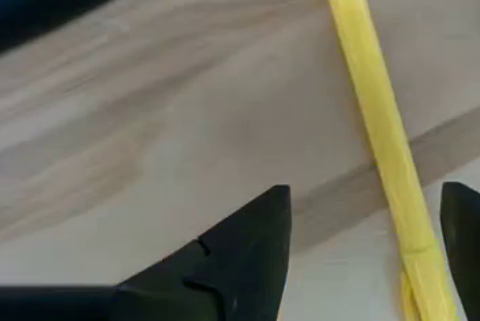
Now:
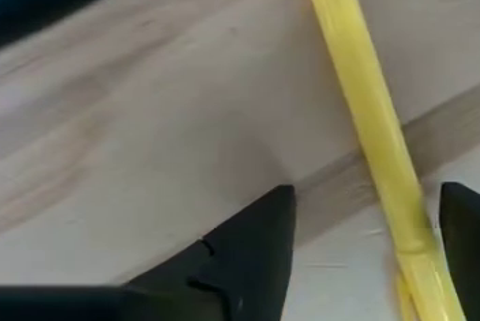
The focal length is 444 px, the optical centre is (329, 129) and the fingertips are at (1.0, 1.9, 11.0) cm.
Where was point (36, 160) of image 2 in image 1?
[97, 159]
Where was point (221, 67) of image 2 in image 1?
[258, 87]
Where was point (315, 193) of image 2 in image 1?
[329, 199]
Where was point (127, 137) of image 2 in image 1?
[176, 143]
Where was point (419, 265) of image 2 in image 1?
[421, 264]
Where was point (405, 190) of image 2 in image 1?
[411, 195]
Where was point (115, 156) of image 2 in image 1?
[163, 161]
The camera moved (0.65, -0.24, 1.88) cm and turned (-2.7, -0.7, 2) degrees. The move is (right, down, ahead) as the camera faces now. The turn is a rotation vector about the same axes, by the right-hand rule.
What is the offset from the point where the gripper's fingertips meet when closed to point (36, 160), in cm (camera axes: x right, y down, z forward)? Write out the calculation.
Same point in image 1: (97, 159)
Lens distortion: small
With the camera's turn undone = (97, 159) rotated by (2.7, 0.7, -2) degrees = (105, 146)
Disparity in x = 105 - 36 = 69 px
Pixels from centre = 105 - 329 = -224 px
Depth = (focal length · move right - pixels from centre · move ahead) / disparity = (444 · 0.65 - (-224) · 1.88) / 69 = (288.6 - (-421.12)) / 69 = 709.72 / 69 = 10.3 cm
Right of the camera = (x - centre x) · depth / focal length = (36 - 329) · 10.3 / 444 = -6.8 cm
Down from the camera = (y - centre y) · depth / focal length = (160 - 129) · 10.3 / 444 = 0.7 cm
Offset = (right, down, depth) - fingertips = (-6.8, 0.7, 10.3) - (1.0, 1.9, 11.0) = (-7.8, -1.2, -0.7) cm
Would the fingertips close on that exact spot? no
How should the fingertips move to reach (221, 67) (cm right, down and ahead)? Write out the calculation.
Same point in image 1: (258, 87)
Lens distortion: small
With the camera's turn undone = (258, 87) rotated by (2.7, 0.7, -2) degrees = (261, 68)
Disparity in x = 261 - 221 = 40 px
Pixels from centre = 261 - 329 = -68 px
Depth = (focal length · move right - pixels from centre · move ahead) / disparity = (444 · 0.65 - (-68) · 1.88) / 40 = (288.6 - (-127.84)) / 40 = 416.44 / 40 = 10.4 cm
Right of the camera = (x - centre x) · depth / focal length = (221 - 329) · 10.4 / 444 = -2.5 cm
Down from the camera = (y - centre y) · depth / focal length = (67 - 129) · 10.4 / 444 = -1.5 cm
Offset = (right, down, depth) - fingertips = (-2.5, -1.5, 10.4) - (1.0, 1.9, 11.0) = (-3.5, -3.4, -0.6) cm
Would the fingertips close on that exact spot? no
